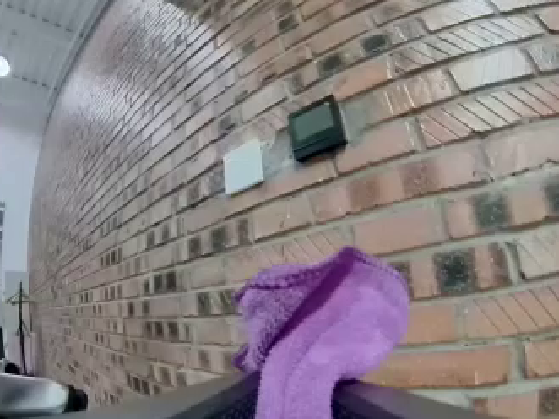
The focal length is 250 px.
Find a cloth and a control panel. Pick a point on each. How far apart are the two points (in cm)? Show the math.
Cloth: pixel (311, 375), depth ≈ 8.4 cm
Control panel: pixel (320, 127), depth ≈ 37.5 cm
Gap in the image plane ≈ 23.5 cm
Depth gap = 37.5 - 8.4 = 29.1 cm
Total distance = √(gap in the image plane² + depth gap²) = √(23.5² + 29.1²) = 37.4 cm
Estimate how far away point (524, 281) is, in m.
0.23
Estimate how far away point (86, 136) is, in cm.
126.0
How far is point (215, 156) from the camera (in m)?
0.53
